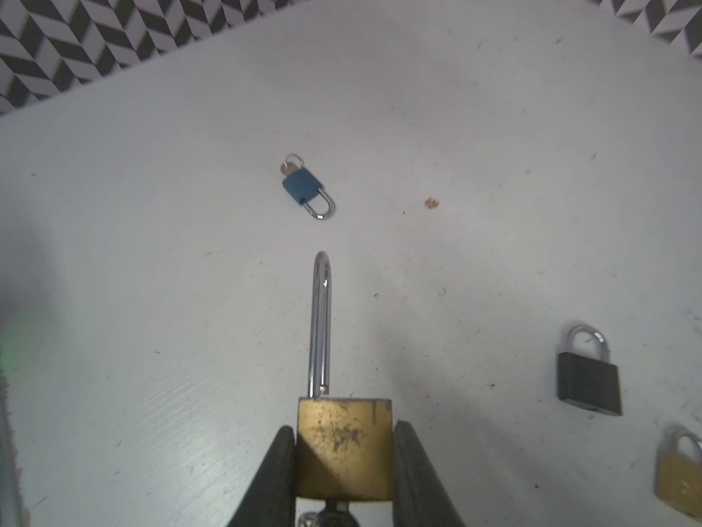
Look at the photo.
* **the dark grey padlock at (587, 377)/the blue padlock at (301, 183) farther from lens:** The blue padlock.
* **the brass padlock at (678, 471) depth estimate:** 16 cm.
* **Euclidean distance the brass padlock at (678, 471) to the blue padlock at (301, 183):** 29 cm.
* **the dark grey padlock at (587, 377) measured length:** 6 cm.
